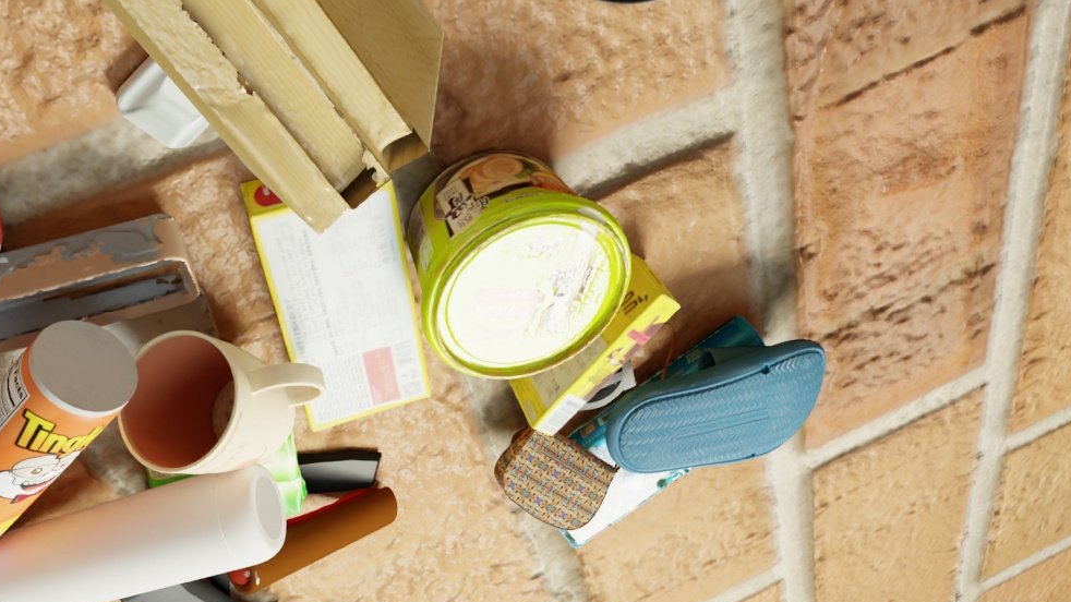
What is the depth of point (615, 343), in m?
0.775
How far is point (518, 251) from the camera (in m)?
0.632
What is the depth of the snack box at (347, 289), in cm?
68.4
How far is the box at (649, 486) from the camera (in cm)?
89.9
